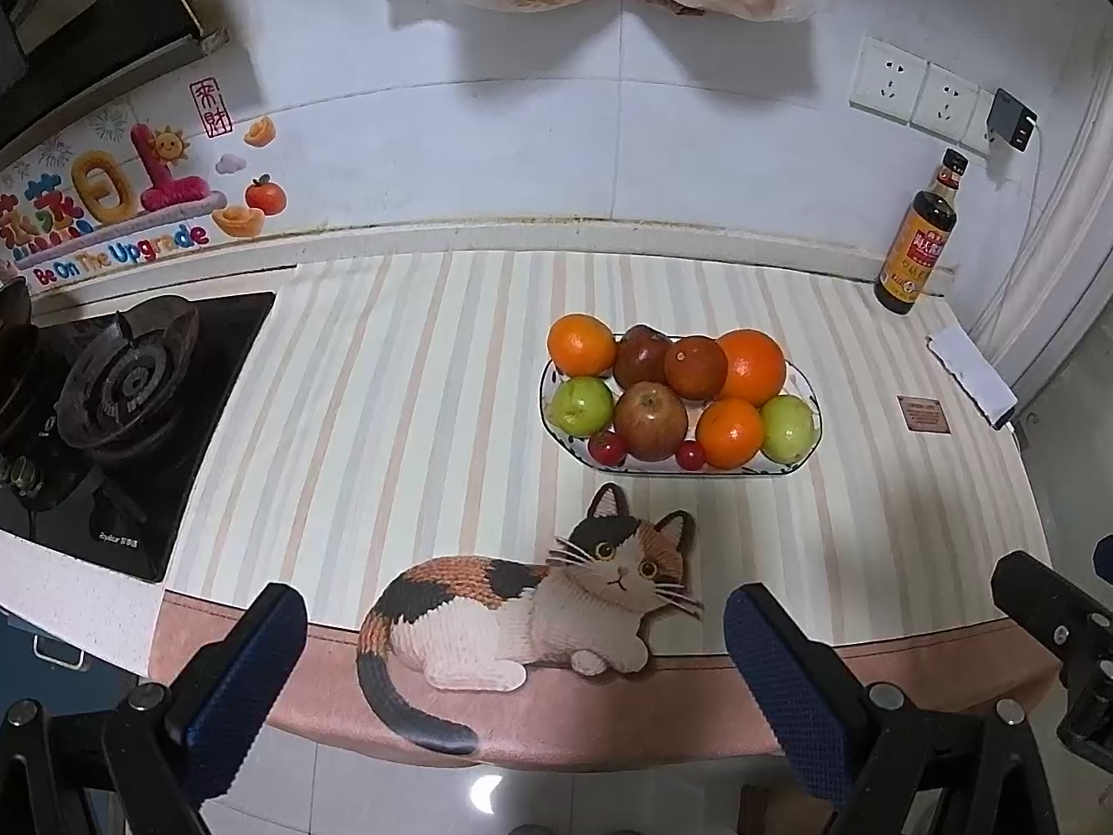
<question>If you index the photo as a matrix with rows counted from the top, does the dark sauce bottle at pixel (929, 221) sit in a later row than the dark red apple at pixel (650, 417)?
Options: no | yes</question>
<answer>no</answer>
<question>Suppose a tracker confused the two and placed the dark sauce bottle at pixel (929, 221) at the dark red apple's location. In the image, is its error toward the right or left?
Options: left | right</question>
<answer>left</answer>
<question>If the arm carries something sideways from the dark red apple to the dark sauce bottle at pixel (929, 221), which direction does it move across the picture, right or left?
Options: right | left</question>
<answer>right</answer>
